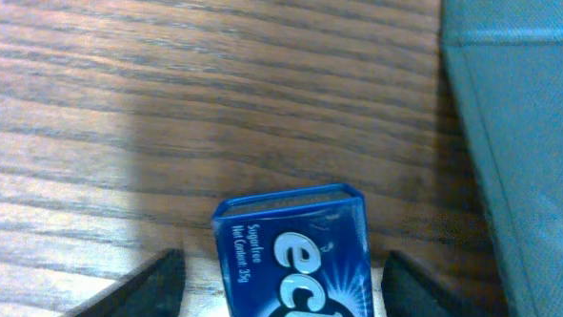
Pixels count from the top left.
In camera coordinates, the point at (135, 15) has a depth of eighty-eight millimetres.
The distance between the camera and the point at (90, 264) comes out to ninety-seven millimetres.
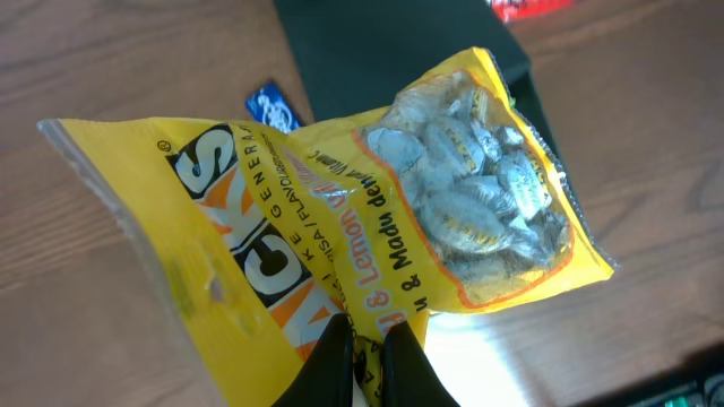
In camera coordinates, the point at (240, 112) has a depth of four hundred thirteen millimetres.
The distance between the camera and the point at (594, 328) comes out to four hundred sixteen millimetres.
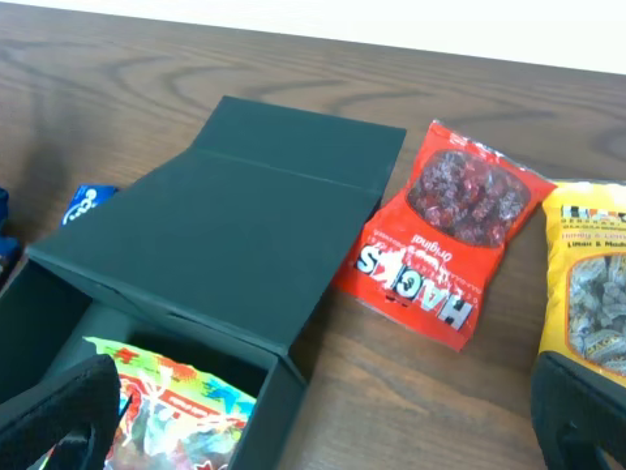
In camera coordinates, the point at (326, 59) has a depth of four hundred sixty-two millimetres.
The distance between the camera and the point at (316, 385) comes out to two hundred ninety-five millimetres.
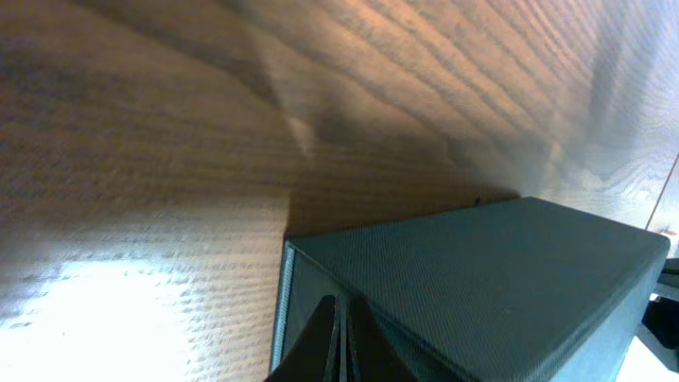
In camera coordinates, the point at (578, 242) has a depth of one hundred seventy-one millimetres.
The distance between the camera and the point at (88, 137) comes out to seventy-eight millimetres.
